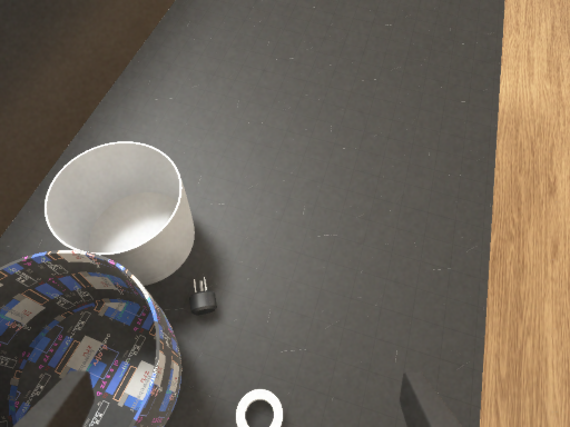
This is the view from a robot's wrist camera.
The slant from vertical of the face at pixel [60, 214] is 1 degree.
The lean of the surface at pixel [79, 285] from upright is 3 degrees.
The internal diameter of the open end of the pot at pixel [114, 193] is 14.5 centimeters.
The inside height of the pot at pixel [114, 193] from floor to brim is 10.8 centimeters.
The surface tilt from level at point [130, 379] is 0 degrees.
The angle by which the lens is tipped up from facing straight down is 29 degrees.
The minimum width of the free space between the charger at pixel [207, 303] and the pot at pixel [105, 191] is 3.3 centimeters.
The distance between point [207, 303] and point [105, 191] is 21.2 centimeters.
